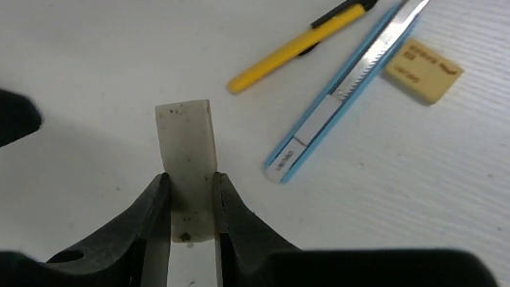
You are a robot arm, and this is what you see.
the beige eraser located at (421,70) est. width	3 centimetres
